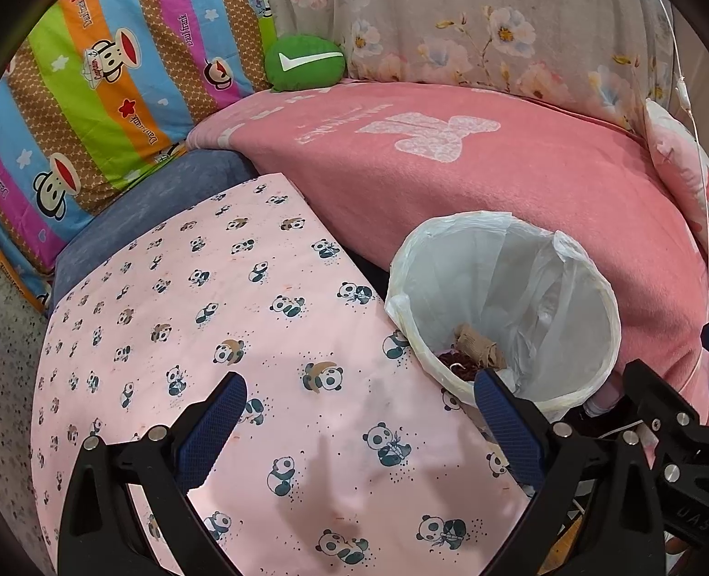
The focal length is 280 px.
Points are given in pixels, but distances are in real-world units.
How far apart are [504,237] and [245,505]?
0.392m

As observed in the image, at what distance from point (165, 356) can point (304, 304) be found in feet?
0.568

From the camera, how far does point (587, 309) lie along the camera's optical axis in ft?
0.773

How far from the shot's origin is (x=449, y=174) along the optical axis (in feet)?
1.125

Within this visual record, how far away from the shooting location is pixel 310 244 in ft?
1.113

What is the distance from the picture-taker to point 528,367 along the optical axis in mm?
348

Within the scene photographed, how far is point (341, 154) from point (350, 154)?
0.019 meters

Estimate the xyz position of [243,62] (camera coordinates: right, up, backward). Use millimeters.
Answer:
(-465, 932, -816)

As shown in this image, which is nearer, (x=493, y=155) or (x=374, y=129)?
(x=493, y=155)

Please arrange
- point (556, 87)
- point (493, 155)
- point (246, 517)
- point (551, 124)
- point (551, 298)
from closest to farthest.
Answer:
point (246, 517) < point (551, 298) < point (493, 155) < point (551, 124) < point (556, 87)

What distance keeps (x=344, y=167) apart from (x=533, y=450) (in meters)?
0.459

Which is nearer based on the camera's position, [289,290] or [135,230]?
[289,290]

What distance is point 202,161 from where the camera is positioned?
2.299 feet

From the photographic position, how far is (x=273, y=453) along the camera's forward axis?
187mm

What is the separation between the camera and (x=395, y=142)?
41.3 centimetres

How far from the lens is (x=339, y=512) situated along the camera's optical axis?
153 millimetres

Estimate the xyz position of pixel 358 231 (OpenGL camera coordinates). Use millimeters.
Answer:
(7, 106, -527)
